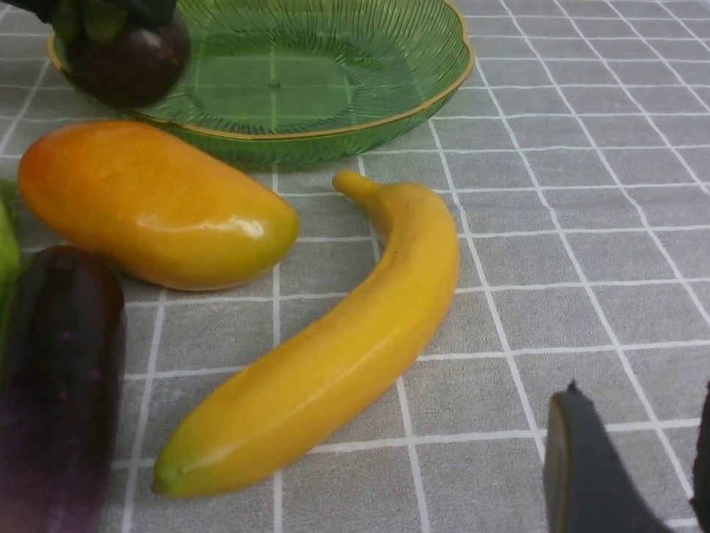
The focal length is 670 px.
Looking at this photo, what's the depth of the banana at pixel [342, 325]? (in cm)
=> It's roughly 23.4 centimeters from the lens.
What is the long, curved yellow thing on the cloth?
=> It is a banana, possibly an artificial one.
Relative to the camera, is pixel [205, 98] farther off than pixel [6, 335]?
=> yes
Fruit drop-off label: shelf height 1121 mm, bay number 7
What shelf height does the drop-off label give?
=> The label gives a shelf height of 1121 mm.
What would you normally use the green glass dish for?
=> Holding or serving food
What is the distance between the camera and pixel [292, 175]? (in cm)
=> That's 37.1 centimeters.
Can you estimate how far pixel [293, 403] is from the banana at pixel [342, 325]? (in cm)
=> They're about 3.5 centimeters apart.
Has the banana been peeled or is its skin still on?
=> It is unpeeled, with its yellow skin still on.
